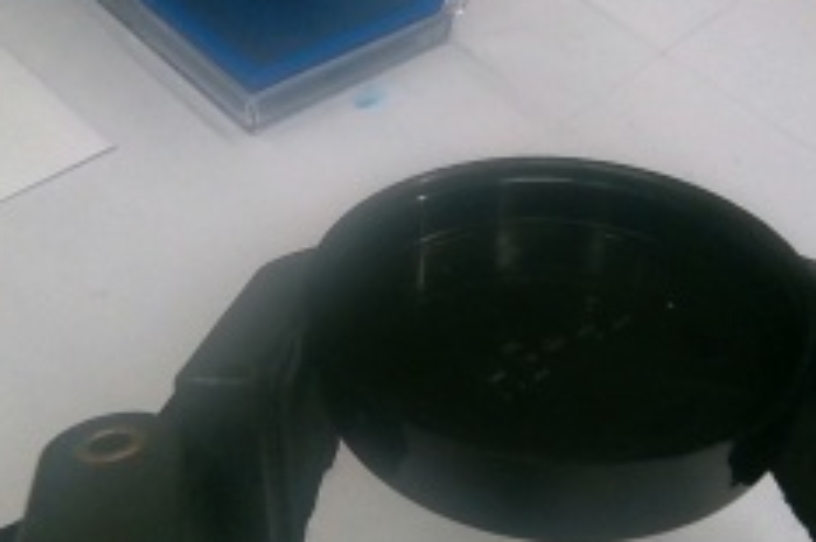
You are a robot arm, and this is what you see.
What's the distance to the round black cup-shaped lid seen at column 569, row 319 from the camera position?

Around 114 mm.

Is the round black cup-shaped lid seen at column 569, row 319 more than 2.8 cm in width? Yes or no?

Yes.

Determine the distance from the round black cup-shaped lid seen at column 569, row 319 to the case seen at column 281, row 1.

Around 170 mm.

